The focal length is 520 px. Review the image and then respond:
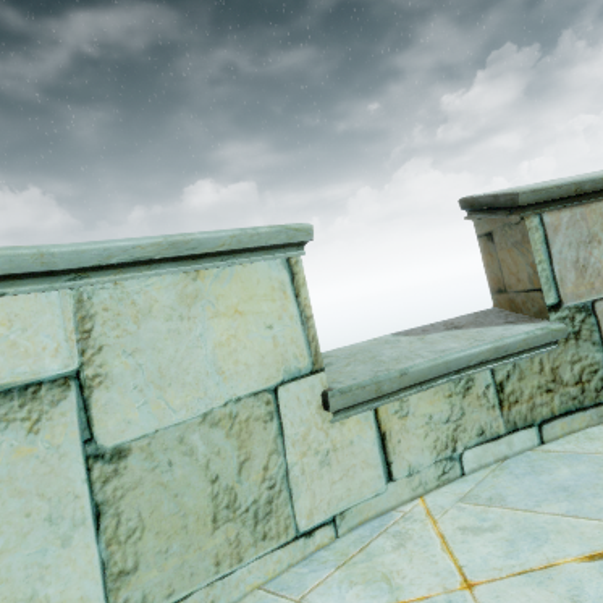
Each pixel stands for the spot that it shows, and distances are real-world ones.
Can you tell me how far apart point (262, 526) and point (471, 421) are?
125 cm

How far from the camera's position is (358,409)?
2557 mm

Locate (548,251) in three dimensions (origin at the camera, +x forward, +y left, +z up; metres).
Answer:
(3.01, -1.49, 0.31)

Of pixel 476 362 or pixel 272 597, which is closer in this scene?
pixel 272 597

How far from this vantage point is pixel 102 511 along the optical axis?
188cm

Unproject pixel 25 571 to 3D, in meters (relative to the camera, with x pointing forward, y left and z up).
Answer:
(1.68, 0.81, -0.79)

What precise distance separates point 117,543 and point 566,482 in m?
1.92

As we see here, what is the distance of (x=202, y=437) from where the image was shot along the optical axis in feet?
6.94

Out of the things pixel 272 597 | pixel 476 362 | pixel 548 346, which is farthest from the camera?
pixel 548 346

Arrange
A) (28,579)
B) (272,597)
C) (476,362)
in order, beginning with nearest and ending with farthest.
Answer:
(28,579) < (272,597) < (476,362)

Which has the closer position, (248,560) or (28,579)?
(28,579)

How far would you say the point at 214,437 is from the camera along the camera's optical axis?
2143 millimetres

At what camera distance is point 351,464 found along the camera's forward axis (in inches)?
99.4

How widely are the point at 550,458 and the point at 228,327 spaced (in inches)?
71.9

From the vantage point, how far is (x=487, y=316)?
3.37m

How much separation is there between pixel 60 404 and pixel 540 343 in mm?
2423

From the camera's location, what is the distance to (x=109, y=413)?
6.30 feet

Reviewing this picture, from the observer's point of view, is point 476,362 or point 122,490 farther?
point 476,362

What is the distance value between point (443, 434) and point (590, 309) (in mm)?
1207

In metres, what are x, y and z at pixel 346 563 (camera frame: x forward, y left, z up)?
(2.22, -0.19, -1.04)

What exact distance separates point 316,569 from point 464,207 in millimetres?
2429

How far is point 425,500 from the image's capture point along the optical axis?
8.56ft

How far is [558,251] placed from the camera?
3.02 meters
